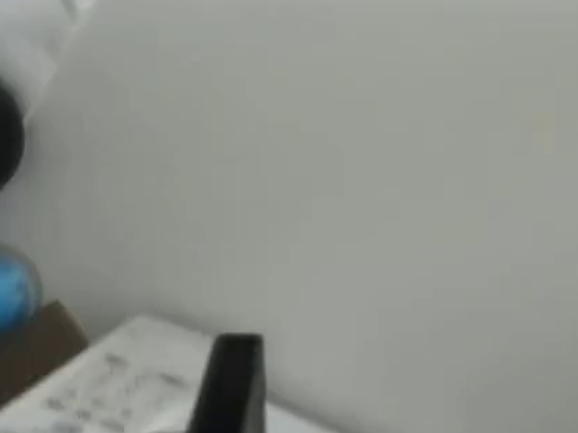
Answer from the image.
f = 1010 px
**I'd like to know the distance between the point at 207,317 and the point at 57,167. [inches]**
6.0 inches

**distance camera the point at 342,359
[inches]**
27.4 inches

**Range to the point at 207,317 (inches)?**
28.6 inches

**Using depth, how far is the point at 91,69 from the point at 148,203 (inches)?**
3.9 inches

